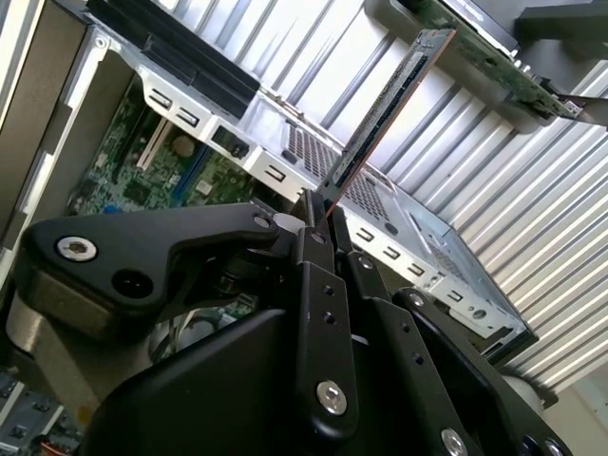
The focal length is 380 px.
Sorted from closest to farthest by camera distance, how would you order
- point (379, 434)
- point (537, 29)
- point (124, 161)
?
1. point (379, 434)
2. point (537, 29)
3. point (124, 161)

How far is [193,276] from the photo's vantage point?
0.10 meters

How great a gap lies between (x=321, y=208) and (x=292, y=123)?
0.17m

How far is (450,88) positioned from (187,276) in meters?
0.34

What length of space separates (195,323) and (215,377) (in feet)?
1.43

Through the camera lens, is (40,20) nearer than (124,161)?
Yes

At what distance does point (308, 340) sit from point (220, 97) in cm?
16.8

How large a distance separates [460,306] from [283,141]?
6.44 inches

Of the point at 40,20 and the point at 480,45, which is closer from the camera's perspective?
the point at 40,20

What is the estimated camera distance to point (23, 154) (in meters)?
0.20

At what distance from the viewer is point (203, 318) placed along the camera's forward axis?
47.0 centimetres

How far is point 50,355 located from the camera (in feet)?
0.22

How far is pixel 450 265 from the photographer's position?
0.31 metres

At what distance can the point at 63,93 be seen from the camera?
0.19 meters

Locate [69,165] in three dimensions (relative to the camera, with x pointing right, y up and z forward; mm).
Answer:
(-199, 53, 318)

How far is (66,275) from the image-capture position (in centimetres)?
6.1

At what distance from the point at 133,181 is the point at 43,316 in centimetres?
33.9

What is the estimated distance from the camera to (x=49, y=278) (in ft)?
0.20

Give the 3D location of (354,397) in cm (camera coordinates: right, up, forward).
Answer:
(0.9, -3.0, 6.6)

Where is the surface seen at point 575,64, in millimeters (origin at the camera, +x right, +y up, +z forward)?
(245, 147, 335)

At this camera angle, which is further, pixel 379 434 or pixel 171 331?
pixel 171 331

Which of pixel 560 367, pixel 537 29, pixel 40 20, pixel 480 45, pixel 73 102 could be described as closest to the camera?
pixel 40 20

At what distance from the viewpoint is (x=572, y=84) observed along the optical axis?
34.3cm
